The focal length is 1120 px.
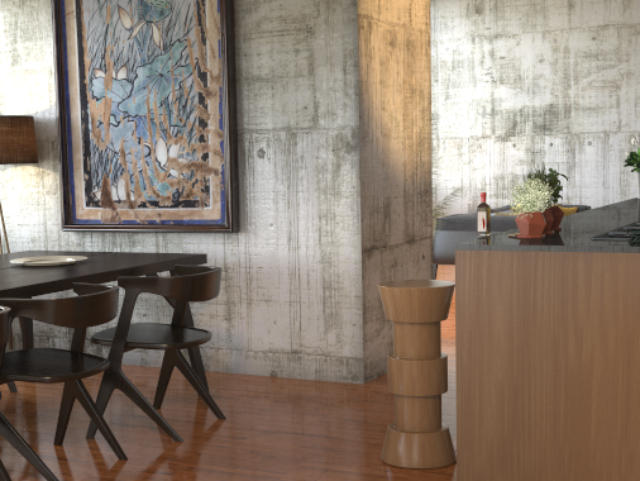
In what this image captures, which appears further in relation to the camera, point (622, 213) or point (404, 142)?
point (404, 142)

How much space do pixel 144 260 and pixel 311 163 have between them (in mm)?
1516

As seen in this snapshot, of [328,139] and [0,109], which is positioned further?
[0,109]

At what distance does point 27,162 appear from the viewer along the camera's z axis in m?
8.86

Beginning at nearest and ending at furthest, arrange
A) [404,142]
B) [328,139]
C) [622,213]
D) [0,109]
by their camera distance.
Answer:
[622,213], [328,139], [404,142], [0,109]

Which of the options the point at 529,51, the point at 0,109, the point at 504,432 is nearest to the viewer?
the point at 504,432

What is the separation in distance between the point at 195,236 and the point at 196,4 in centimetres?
176

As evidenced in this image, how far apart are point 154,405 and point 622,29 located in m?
12.9

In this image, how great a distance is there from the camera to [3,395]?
7.94 meters

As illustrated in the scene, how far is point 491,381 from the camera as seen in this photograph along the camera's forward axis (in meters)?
5.07

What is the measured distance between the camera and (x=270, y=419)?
23.4ft

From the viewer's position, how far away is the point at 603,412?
4.87 meters

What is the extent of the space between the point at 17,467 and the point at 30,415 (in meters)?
1.28

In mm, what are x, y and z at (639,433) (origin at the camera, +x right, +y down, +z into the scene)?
(1323, 807, 4819)

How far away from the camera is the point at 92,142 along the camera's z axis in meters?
9.00

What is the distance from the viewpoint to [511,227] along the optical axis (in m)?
14.0

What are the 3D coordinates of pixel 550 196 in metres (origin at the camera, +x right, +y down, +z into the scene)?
(1.10, -0.21, 5.57)

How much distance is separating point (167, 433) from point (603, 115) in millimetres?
13323

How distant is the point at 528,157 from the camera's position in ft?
62.2

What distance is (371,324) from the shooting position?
27.3 ft

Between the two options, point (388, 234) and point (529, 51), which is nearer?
point (388, 234)

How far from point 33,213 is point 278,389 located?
284 centimetres

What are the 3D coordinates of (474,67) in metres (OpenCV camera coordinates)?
(2.55, -2.87, 19.20)
